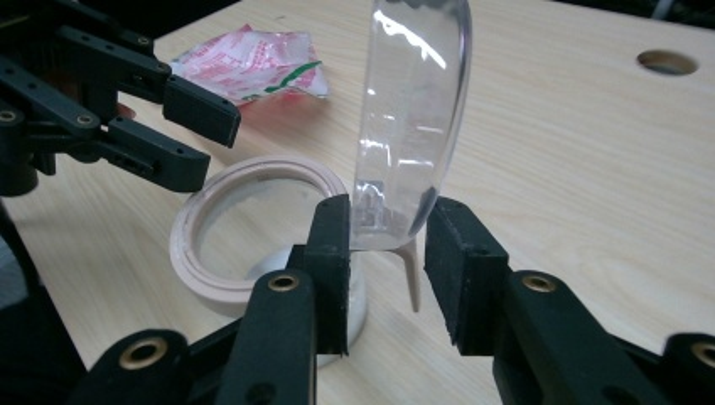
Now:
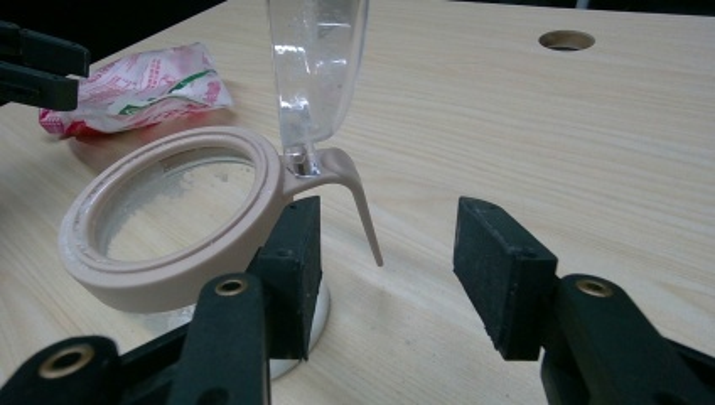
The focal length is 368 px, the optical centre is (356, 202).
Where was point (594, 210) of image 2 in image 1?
[681, 250]
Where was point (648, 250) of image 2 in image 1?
out of view
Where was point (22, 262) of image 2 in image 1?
[152, 221]
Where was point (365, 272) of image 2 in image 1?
hidden
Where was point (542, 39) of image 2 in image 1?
[640, 57]
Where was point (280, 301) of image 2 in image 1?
on the gripper
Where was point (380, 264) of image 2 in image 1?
hidden
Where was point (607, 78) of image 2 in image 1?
[708, 112]
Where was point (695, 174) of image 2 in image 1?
out of view
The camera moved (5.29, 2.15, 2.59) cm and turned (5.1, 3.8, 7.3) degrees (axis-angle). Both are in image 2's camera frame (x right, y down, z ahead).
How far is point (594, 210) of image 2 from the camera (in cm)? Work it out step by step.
Match in image 1: (681, 250)
Lens distortion: small
Corrected for the turn = (681, 250) rotated by (-5.1, -3.8, -7.3) degrees = (648, 241)
Shift in x = 648 - 594 = 54 px
Pixels from centre = 648 - 356 = 292 px
Depth = (focal length · move right - pixels from centre · move ahead) / shift = (368 · 5.29 - 292 · 2.59) / 54 = (1946.72 - 756.28) / 54 = 1190.44 / 54 = 22.0 cm
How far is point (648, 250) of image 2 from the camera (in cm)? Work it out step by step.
Match in image 1: out of view, so can't triangulate
Estimated depth ≈ 19.0 cm
